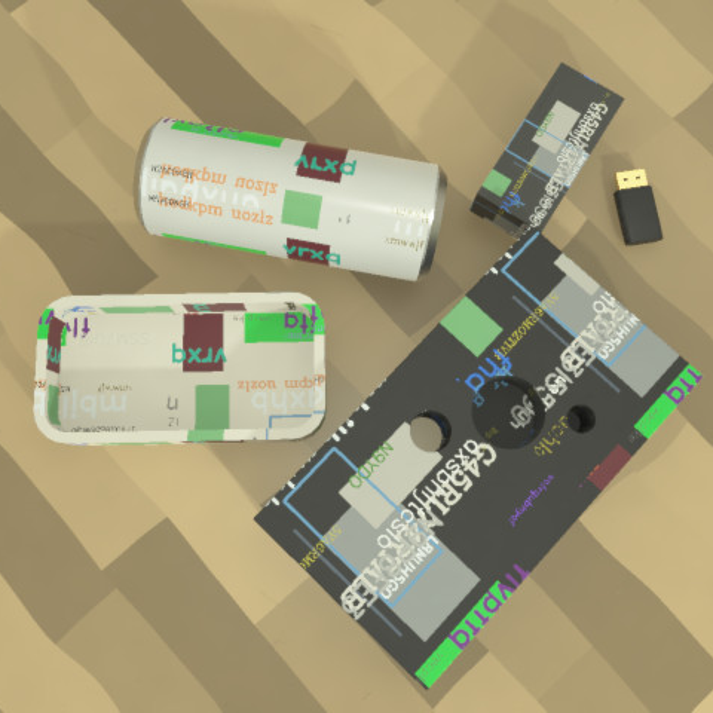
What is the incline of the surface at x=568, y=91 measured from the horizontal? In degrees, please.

0°.

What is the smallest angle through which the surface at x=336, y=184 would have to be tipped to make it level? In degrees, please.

1°.

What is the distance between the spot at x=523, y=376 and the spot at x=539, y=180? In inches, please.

4 in.

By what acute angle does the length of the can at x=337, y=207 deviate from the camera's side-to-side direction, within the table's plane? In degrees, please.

10°.

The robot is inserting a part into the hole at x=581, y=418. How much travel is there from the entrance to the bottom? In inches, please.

1 in.

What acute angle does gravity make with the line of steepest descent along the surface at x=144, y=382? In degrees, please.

90°.

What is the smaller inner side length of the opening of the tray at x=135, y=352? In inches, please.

2 in.

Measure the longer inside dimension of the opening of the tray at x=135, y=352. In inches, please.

5 in.

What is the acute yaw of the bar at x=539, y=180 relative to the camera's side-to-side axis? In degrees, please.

57°.

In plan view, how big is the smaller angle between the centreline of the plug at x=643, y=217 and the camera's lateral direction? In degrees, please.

81°.

